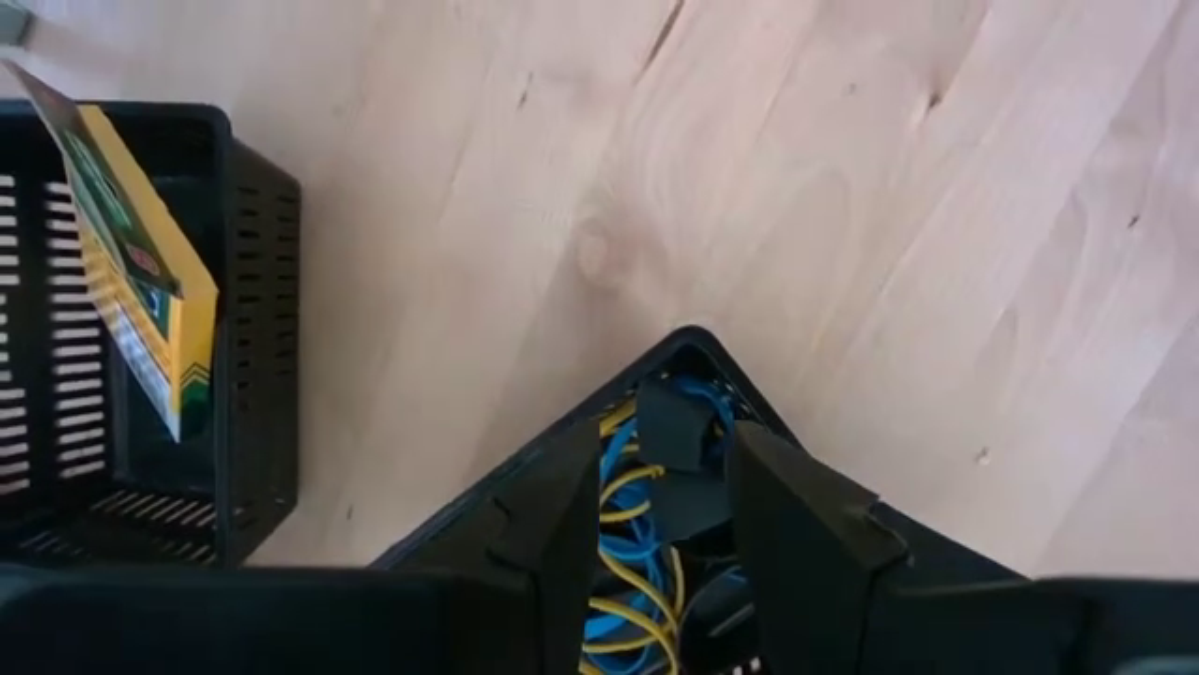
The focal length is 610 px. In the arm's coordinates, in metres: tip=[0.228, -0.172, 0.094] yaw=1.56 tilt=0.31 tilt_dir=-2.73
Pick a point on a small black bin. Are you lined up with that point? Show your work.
Small black bin: pixel (692, 357)
Spot straight below the gripper: (669, 401)
Offset right in the picture ≈ 0.006 m
Offset up in the picture ≈ 0.012 m
Picture right, in the arm's axes = (cos(yaw), sin(yaw)) = (cos(1.56), sin(1.56)) = (0.011, 1.000)
Picture up, in the arm's axes = (-sin(yaw), cos(yaw)) = (-1.000, 0.011)
Move = offset right × picture right + offset up × picture up = 0.006 × (0.011, 1.000) + 0.012 × (-1.000, 0.011) = (-0.012, 0.006) m
New position = tip + move = (0.228, -0.172) + (-0.012, 0.006) = (0.216, -0.166) m
Length of the move = √((-0.012)² + 0.006²) = 0.013 m
Lined up (within 0.02 m)? 0.013 < 0.02, so yes
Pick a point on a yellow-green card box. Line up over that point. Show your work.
Yellow-green card box: pixel (132, 265)
Spot straight below the gripper: (669, 401)
Offset right in the picture ≈ -0.141 m
Offset up in the picture ≈ 0.036 m
Picture right, in the arm's axes = (cos(yaw), sin(yaw)) = (cos(1.56), sin(1.56)) = (0.011, 1.000)
Picture up, in the arm's axes = (-sin(yaw), cos(yaw)) = (-1.000, 0.011)
Move = offset right × picture right + offset up × picture up = -0.141 × (0.011, 1.000) + 0.036 × (-1.000, 0.011) = (-0.038, -0.141) m
New position = tip + move = (0.228, -0.172) + (-0.038, -0.141) = (0.190, -0.313) m
Length of the move = √((-0.038)² + (-0.141)²) = 0.146 m
Lined up already (within 0.02 m)? 0.146 ≥ 0.02, so no
